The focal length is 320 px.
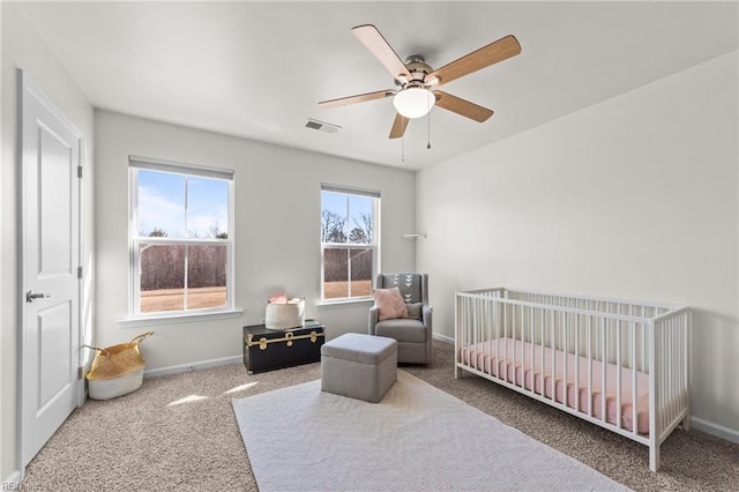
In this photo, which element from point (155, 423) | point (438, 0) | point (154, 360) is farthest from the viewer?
point (154, 360)

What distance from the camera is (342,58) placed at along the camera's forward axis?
1.99 m

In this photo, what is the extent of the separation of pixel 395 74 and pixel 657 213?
2084 millimetres

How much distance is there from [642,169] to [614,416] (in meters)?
1.72

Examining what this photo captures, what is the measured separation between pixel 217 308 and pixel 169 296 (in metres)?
0.45

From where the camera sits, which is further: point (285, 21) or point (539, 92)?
point (539, 92)

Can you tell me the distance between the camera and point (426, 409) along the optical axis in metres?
2.29

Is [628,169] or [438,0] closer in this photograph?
[438,0]

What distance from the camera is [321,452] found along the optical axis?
1.80 meters

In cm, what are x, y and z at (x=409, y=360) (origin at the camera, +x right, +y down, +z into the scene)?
(39, 113, 317)

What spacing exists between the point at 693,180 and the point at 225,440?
339 centimetres

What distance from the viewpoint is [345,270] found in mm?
4105

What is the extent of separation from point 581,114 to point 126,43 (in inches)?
129

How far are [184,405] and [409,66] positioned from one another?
2760 mm

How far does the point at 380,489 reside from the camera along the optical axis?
1.53 meters

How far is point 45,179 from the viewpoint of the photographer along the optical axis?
6.16 feet

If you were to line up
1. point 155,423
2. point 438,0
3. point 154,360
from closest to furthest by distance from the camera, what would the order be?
point 438,0
point 155,423
point 154,360

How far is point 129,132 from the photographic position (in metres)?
2.84

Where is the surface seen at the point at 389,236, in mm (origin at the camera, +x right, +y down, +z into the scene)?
(275, -134, 4391)

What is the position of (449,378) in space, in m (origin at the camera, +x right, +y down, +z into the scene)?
(0.72, 1.19, 2.91)

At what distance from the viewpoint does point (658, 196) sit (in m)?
2.27

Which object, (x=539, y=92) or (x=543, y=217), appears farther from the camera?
(x=543, y=217)

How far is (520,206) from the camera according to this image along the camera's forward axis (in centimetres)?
323
